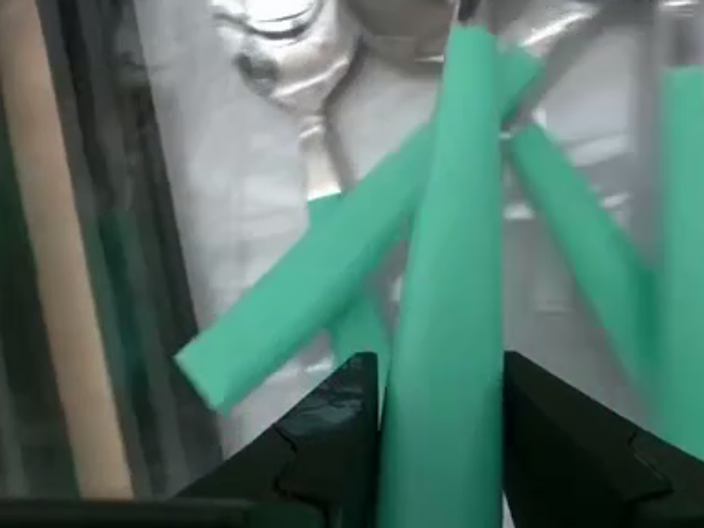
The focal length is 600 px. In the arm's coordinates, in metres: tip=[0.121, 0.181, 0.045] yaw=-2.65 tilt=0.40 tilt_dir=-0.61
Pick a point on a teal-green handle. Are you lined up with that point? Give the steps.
Teal-green handle: pixel (439, 222)
Going straight down, the gripper lands at: (430, 385)
Error right in the picture ≈ 0.002 m
Error up in the picture ≈ 0.029 m
Picture right, in the arm's axes = (cos(yaw), sin(yaw)) = (cos(-2.65), sin(-2.65)) = (-0.882, -0.472)
Picture up, in the arm's axes = (-sin(yaw), cos(yaw)) = (0.472, -0.882)
Move = error right × picture right + error up × picture up = 0.002 × (-0.882, -0.472) + 0.029 × (0.472, -0.882) = (0.012, -0.027) m
Goal = tip + move = (0.121, 0.181) + (0.012, -0.027) = (0.133, 0.154) m
Length of the move = √(0.012² + (-0.027)²) = 0.030 m
Lined up (within 0.02 m)? 0.030 ≥ 0.02, so no
